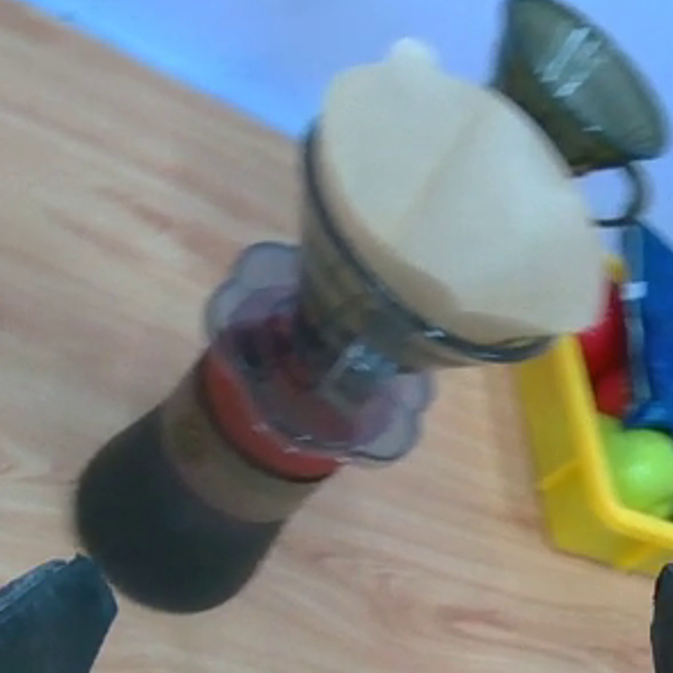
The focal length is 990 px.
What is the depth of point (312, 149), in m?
0.292
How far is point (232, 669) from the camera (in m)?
0.439
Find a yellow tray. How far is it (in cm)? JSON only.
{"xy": [596, 529], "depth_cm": 59.6}
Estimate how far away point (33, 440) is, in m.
0.439
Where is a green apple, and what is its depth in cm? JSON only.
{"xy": [644, 454], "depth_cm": 59.7}
